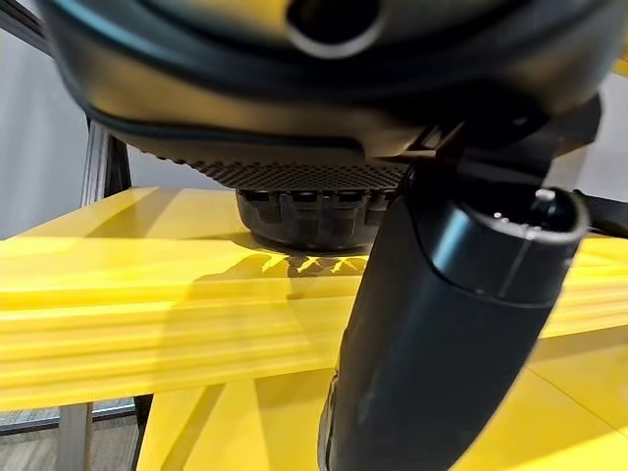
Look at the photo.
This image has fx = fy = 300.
The depth of the point at x=417, y=392 is 6.0cm.
The depth at the point at x=441, y=319 is 5.2cm.
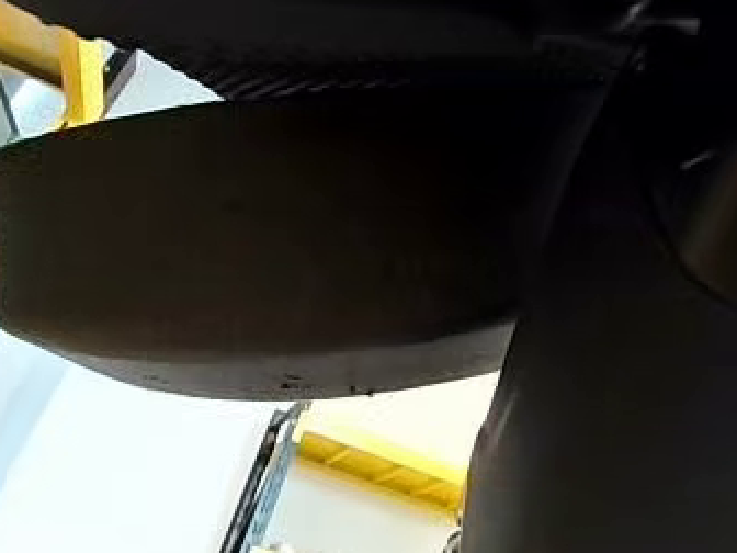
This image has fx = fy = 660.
The depth of the point at x=567, y=209 is 7.0cm.
The depth at the point at x=575, y=58 is 6.5cm.
